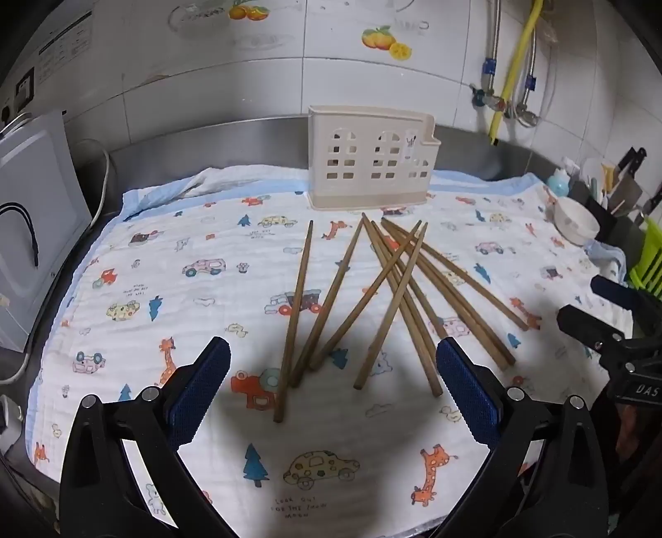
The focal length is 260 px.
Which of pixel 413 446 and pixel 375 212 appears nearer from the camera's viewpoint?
pixel 413 446

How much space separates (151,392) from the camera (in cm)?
6.1

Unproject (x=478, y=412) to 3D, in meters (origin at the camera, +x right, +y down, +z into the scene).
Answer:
(0.048, 0.047, 0.064)

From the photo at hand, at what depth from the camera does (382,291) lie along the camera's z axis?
0.25m

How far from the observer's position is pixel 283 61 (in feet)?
1.03

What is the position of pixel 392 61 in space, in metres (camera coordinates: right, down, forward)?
(0.108, -0.376, 0.343)

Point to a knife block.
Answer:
(629, 186)

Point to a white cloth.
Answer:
(186, 314)

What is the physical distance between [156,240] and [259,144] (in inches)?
8.95

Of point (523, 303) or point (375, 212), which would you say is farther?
point (375, 212)

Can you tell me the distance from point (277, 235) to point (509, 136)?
2.111 feet

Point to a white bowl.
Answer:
[575,225]

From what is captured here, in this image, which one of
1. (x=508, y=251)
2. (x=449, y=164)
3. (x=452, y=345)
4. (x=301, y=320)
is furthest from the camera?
(x=449, y=164)

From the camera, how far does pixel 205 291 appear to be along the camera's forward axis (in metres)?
0.23

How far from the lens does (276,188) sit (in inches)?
15.42

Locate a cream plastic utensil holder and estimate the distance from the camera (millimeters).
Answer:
[370, 164], 320 millimeters

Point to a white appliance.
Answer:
[58, 200]

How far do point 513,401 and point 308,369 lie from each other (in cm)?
15.6

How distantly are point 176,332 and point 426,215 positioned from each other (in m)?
0.36

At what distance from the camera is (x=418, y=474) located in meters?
0.13

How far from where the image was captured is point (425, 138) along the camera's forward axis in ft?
1.16

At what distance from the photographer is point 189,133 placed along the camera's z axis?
0.33 meters
